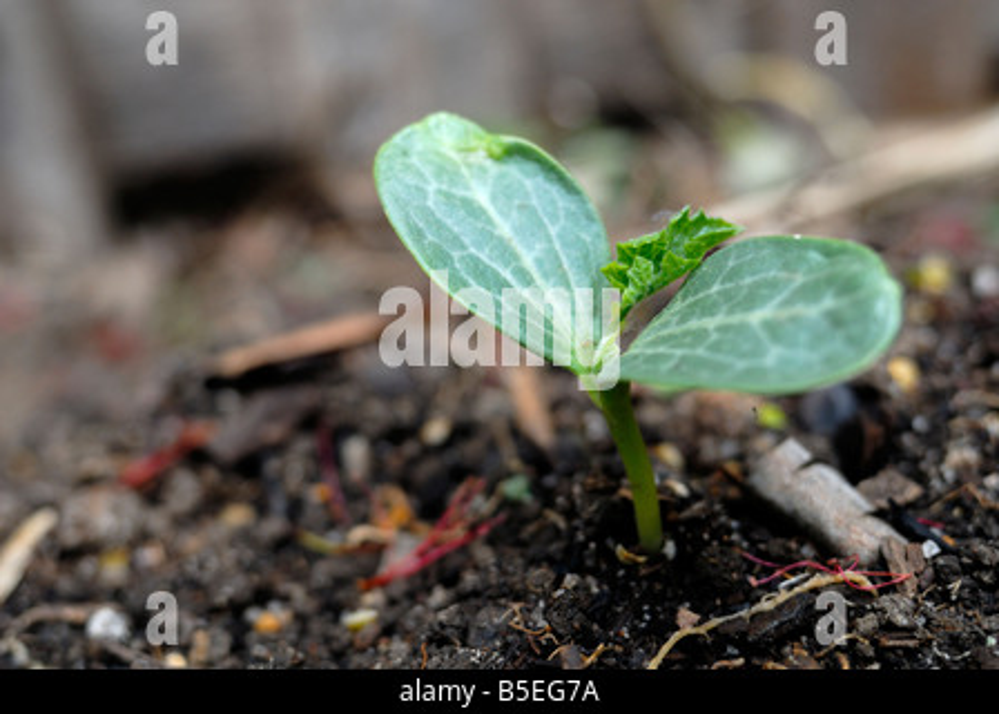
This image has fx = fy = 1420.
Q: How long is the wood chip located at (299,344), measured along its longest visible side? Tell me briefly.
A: around 3.1 centimetres
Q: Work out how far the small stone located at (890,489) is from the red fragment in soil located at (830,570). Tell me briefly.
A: About 1.8 centimetres.
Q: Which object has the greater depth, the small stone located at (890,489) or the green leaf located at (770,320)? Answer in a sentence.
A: That would be the small stone.
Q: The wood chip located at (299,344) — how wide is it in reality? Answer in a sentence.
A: It measures about 0.5 centimetres.
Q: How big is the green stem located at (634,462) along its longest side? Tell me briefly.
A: 2.0 centimetres end to end.
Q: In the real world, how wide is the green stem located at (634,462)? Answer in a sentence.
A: That'd be about 0.3 centimetres.
